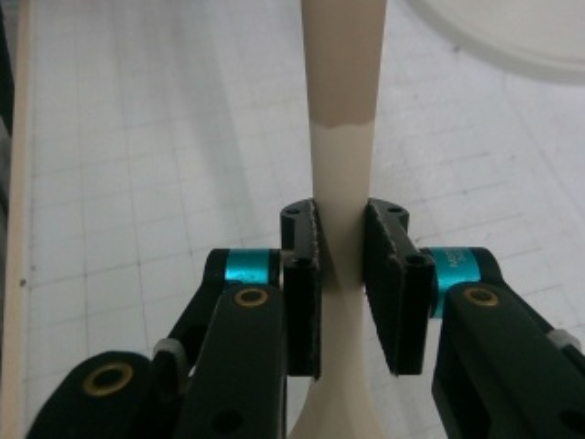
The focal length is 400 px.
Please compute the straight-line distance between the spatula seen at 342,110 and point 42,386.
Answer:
6.3 inches
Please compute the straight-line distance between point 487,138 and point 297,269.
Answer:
7.6 inches
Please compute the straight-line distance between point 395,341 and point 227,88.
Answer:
7.5 inches
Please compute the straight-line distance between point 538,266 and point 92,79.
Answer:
10.2 inches
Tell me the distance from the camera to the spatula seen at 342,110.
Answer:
3.1 inches
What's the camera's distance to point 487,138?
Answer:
8.8 inches
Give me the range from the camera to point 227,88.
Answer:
9.1 inches
